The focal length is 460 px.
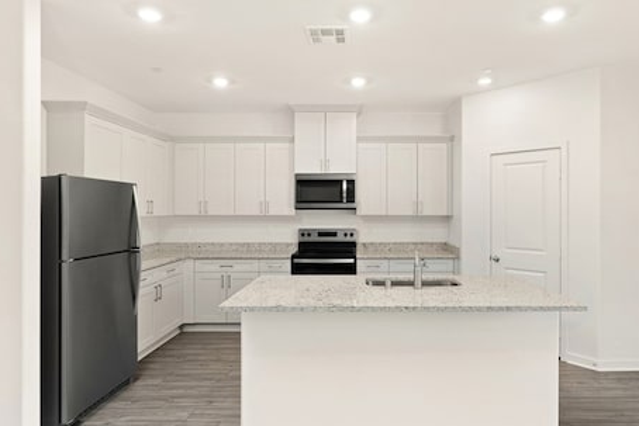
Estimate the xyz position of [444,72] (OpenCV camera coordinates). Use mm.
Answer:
(1094, -1229, 3948)

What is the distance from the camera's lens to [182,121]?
19.2 feet

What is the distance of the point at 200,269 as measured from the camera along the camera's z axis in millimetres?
5321

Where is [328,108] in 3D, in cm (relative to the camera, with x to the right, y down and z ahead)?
(12, -120, 530)

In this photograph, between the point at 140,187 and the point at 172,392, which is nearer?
the point at 172,392

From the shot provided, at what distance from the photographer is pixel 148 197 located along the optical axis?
16.7ft

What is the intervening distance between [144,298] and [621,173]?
4.37 meters

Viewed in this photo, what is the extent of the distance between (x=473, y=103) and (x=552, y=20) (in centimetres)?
188

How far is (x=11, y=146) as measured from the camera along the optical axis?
105 inches

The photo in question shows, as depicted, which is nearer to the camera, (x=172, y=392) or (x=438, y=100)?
(x=172, y=392)

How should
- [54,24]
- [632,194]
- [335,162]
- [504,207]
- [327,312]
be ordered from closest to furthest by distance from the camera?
1. [327,312]
2. [54,24]
3. [632,194]
4. [504,207]
5. [335,162]

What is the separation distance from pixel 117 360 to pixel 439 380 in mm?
2321

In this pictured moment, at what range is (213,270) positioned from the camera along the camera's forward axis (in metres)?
5.31

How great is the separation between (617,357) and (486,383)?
74.5 inches

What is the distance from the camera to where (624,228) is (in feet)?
12.1

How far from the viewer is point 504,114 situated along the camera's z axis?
4384 mm

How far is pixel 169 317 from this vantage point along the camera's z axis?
499cm

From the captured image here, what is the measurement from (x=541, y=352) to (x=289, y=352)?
4.82 feet

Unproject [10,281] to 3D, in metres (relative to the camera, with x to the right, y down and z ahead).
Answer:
(-1.67, 0.38, 2.67)

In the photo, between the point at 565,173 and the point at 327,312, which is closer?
the point at 327,312

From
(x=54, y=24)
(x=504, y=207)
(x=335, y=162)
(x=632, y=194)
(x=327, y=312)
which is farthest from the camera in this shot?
(x=335, y=162)

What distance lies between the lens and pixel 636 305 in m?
3.71

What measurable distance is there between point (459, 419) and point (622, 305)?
2095 millimetres
